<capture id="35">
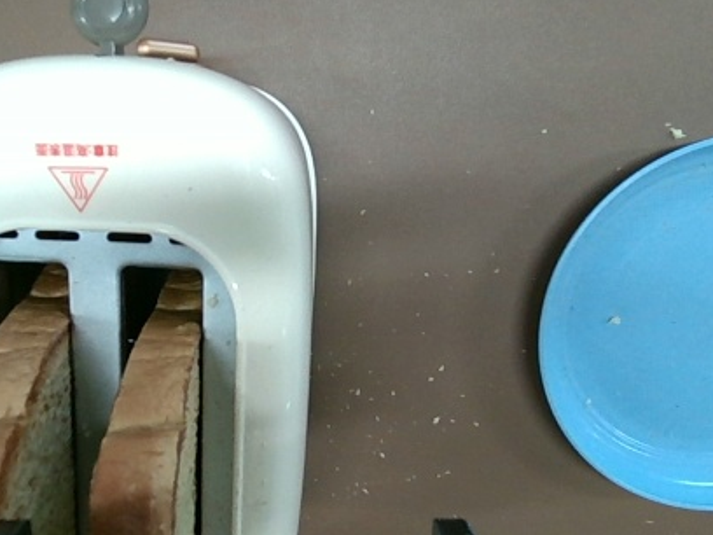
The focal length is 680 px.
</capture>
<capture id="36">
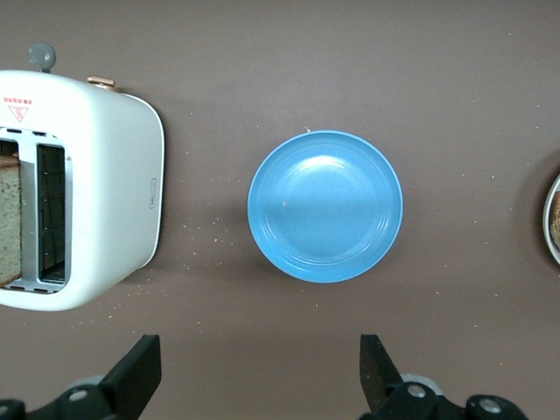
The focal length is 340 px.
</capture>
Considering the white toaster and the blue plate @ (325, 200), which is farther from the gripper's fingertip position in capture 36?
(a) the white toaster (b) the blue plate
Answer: b
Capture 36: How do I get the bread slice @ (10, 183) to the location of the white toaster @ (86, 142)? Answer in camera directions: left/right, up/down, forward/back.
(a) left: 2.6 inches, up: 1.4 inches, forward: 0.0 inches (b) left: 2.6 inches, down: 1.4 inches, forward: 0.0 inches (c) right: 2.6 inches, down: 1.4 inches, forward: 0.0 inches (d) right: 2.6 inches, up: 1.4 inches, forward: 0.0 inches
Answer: d
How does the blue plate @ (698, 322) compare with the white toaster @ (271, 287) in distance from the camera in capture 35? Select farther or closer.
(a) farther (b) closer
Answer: a
